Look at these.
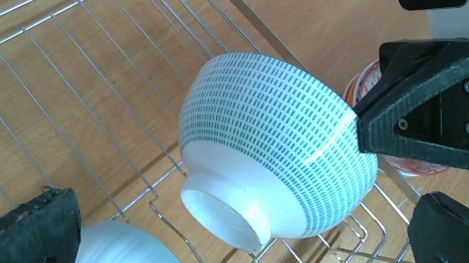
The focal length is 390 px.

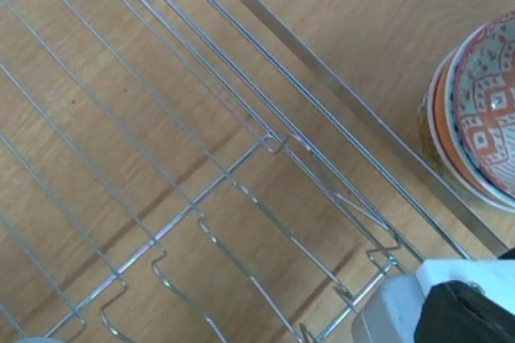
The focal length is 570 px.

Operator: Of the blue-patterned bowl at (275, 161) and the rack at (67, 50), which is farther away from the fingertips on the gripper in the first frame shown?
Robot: the rack
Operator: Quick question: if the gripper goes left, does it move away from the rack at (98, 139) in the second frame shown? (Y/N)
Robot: N
